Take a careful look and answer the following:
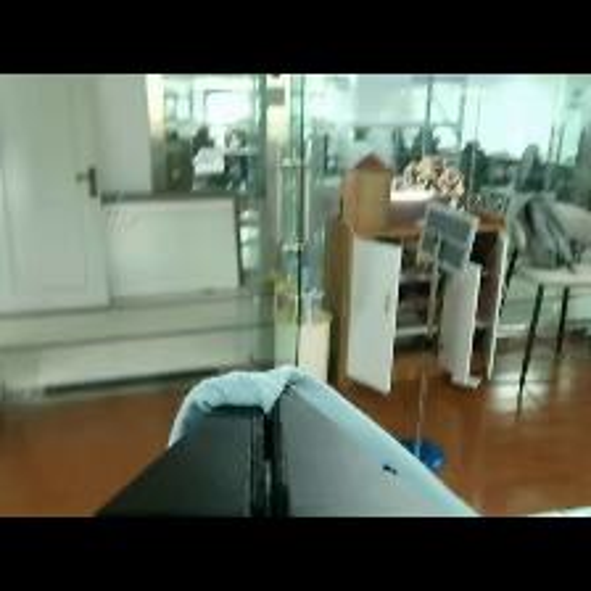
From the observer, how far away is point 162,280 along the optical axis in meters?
3.346

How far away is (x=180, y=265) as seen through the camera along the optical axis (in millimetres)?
3344

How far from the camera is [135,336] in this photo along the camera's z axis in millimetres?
3384

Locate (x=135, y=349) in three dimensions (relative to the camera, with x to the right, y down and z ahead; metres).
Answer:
(-0.747, 0.235, 3.401)

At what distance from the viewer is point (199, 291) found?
11.204 ft

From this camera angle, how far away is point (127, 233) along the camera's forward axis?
10.541 feet

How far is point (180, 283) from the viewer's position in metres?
3.377

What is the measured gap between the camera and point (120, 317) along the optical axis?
3.338 metres

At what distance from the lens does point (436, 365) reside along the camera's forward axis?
11.946 feet

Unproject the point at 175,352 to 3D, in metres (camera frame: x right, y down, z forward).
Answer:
(-0.546, 0.254, 3.468)

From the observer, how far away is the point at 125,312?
10.961ft

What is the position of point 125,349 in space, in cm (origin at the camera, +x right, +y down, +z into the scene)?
(-80.0, 23.4, 338.4)
